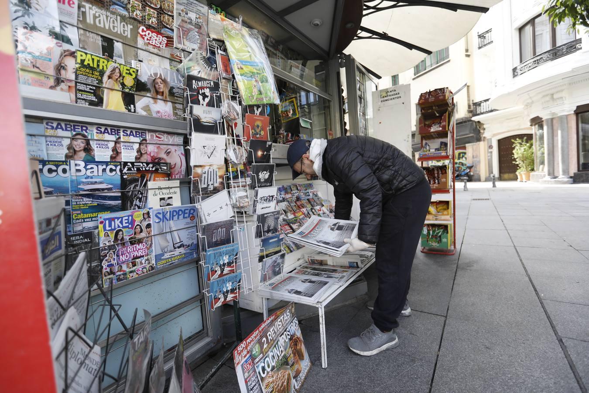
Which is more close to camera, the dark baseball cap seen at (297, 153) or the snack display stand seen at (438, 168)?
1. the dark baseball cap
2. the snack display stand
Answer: 1
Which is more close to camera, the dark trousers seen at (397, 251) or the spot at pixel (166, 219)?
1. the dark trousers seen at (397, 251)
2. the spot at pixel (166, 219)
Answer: 2
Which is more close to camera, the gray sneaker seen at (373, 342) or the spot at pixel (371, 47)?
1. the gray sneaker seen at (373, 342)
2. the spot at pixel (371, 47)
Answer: 1
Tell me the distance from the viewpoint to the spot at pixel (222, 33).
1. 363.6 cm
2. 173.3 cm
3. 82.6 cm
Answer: 2
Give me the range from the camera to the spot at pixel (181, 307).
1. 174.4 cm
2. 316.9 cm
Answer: 1
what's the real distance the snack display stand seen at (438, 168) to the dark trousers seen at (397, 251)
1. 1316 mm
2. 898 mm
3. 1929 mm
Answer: 3
